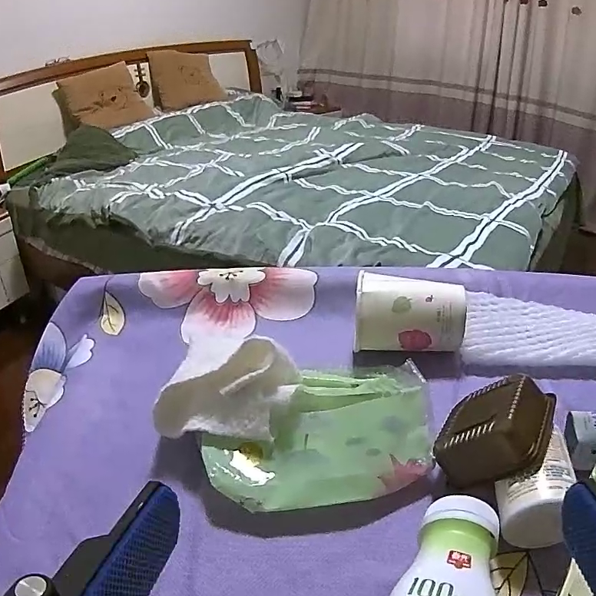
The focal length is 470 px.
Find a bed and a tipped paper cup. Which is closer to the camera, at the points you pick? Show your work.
Bed: pixel (293, 183), depth ≈ 125.4 cm
Tipped paper cup: pixel (412, 314), depth ≈ 35.4 cm
Compare the depths: 35.4 < 125.4
Answer: tipped paper cup
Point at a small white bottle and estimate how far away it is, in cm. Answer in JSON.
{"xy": [534, 498], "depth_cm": 22.1}
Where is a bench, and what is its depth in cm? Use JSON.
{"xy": [231, 591], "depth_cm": 21.4}
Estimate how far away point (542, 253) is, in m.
1.157
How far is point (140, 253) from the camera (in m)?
1.123
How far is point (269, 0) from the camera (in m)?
2.519
